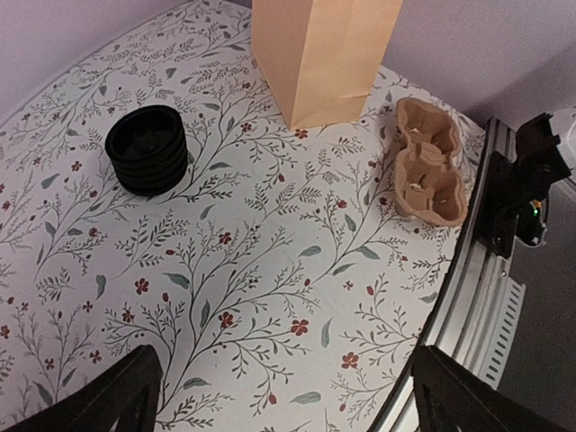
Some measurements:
Aligning the claw with the paper bag at 319,49 in the tool frame takes 4 cm right and 12 cm up.
